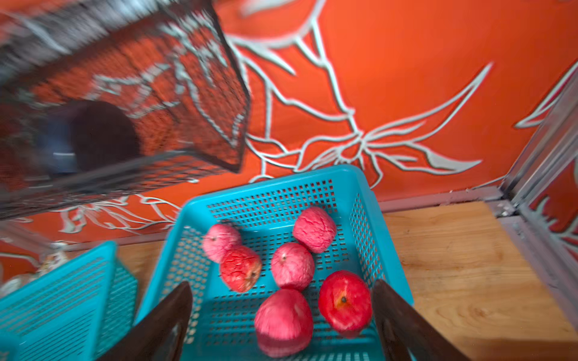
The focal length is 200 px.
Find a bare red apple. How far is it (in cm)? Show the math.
Position in the image: (344, 292)
Edge pixels: (328, 322), (364, 282)
Size in pixels = √((364 - 328)² + (322 - 282)²) = 54 px
True size ≈ 6.6 cm
Distance from the camera = focal length × true size / size in pixels = 200 × 6.6 / 54 = 24.4 cm
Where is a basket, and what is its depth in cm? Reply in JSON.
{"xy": [69, 315], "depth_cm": 45.6}
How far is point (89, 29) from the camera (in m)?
0.202
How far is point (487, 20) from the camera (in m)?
0.211
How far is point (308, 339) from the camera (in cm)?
25.4
